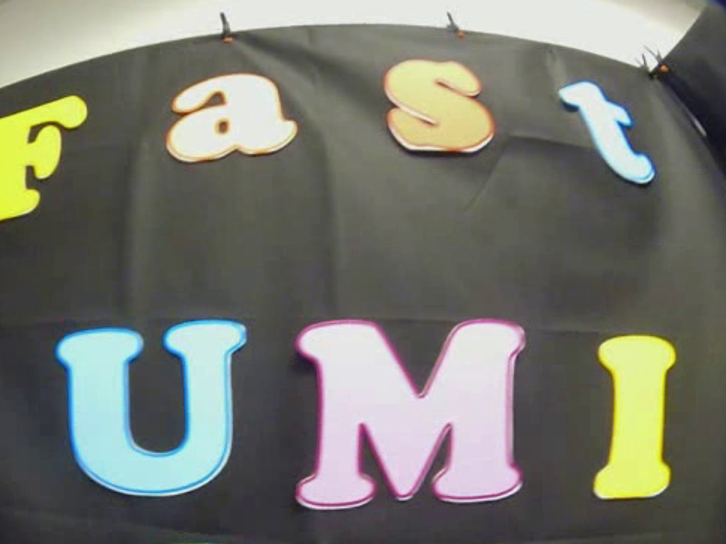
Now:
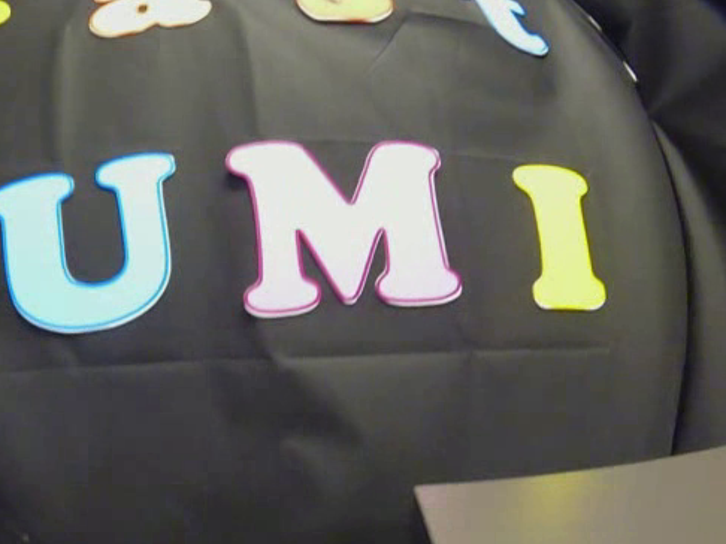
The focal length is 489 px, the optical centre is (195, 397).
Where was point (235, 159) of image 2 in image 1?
[306, 340]
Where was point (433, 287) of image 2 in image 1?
[491, 484]
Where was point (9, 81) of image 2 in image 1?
[84, 203]
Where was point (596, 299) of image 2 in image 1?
[658, 485]
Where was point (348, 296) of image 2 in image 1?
[403, 493]
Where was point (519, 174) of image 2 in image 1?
[606, 348]
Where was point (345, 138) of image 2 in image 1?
[426, 315]
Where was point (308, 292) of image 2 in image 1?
[363, 487]
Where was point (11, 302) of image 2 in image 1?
[72, 455]
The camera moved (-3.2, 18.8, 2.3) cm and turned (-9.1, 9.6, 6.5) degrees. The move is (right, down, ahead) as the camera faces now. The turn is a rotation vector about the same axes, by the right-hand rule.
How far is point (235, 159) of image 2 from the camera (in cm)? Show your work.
In image 1: (306, 340)
Lens distortion: too large to triangulate
Depth ≈ 68.0 cm
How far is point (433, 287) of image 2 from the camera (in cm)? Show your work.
In image 1: (491, 484)
Lens distortion: too large to triangulate
Depth ≈ 68.8 cm
